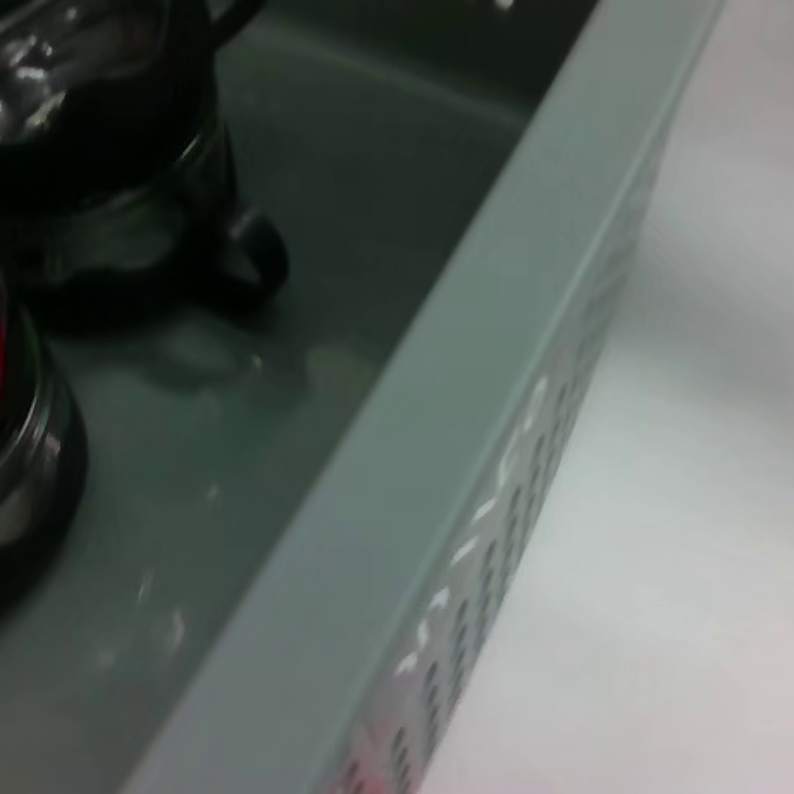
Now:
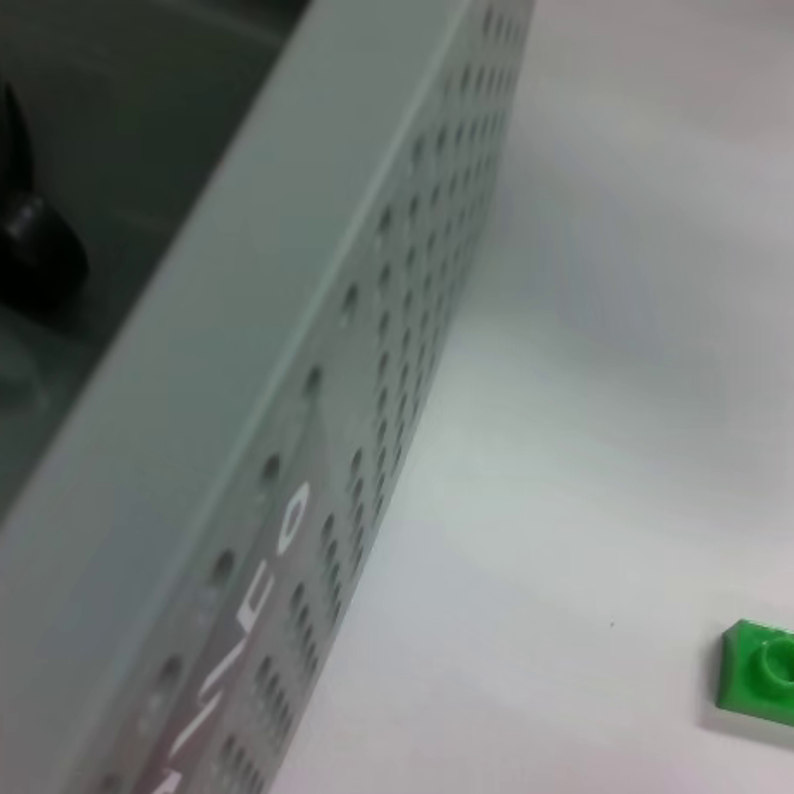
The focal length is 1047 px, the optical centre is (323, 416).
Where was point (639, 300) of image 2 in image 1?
[784, 315]
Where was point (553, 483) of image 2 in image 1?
[705, 473]
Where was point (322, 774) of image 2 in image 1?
[494, 718]
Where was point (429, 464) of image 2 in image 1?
[588, 453]
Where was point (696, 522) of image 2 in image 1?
out of view
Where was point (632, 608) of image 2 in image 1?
[783, 587]
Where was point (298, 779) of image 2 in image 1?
[472, 722]
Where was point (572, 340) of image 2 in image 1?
[721, 348]
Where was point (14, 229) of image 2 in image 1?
[235, 232]
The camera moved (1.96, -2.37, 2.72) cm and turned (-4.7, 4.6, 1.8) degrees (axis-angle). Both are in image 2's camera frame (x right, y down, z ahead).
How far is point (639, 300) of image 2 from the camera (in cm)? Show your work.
Same point in image 1: (784, 315)
Lens distortion: small
Corrected for the turn = (784, 315) rotated by (4.7, -4.6, -1.8) degrees = (687, 219)
Shift in y = 219 - 300 = -81 px
Pixels from centre = 219 - 416 = -197 px
Depth = (focal length * move down - pixels from centre * move ahead) / shift = (1047 * (-2.37) - (-197) * 2.72) / (-81) = (-2481.39 - (-535.84)) / (-81) = -1945.55 / (-81) = 24.0 cm
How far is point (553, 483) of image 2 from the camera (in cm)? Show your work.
Same point in image 1: (705, 473)
Lens distortion: small
Corrected for the turn = (705, 473) rotated by (4.7, -4.6, -1.8) degrees = (612, 376)
Shift in y = 376 - 483 = -107 px
Pixels from centre = 376 - 416 = -40 px
Depth = (focal length * move down - pixels from centre * move ahead) / shift = (1047 * (-2.37) - (-40) * 2.72) / (-107) = (-2481.39 - (-108.8)) / (-107) = -2372.59 / (-107) = 22.2 cm
